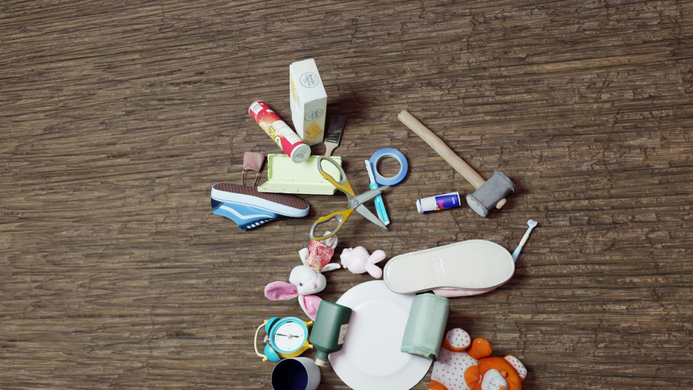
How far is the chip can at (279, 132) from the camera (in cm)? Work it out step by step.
Edge pixels: (251, 104), (306, 159)
Real span parallel to the image plane ≈ 19.2 cm
Span in pixels = √((306 - 251)² + (159 - 104)²) = 78 px
Focal length ≈ 500 px
Depth = focal length × real span / span in pixels = 500 × 19.2 / 78 = 123.1 cm
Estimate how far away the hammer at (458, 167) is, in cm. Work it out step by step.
Edge pixels: (398, 118), (505, 204)
Real span parallel to the image plane ≈ 31.3 cm
Span in pixels = √((505 - 398)² + (204 - 118)²) = 137 px
Depth = focal length × real span / span in pixels = 500 × 31.3 / 137 = 114.2 cm
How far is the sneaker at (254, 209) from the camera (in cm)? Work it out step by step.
Edge pixels: (211, 200), (309, 212)
Real span parallel to the image plane ≈ 23.7 cm
Span in pixels = √((309 - 211)² + (212 - 200)²) = 99 px
Depth = focal length × real span / span in pixels = 500 × 23.7 / 99 = 119.7 cm
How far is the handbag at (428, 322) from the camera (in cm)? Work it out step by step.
Edge pixels: (434, 294), (418, 356)
Real span parallel to the image plane ≈ 12.8 cm
Span in pixels = √((434 - 418)² + (356 - 294)²) = 64 px
Depth = focal length × real span / span in pixels = 500 × 12.8 / 64 = 100.0 cm
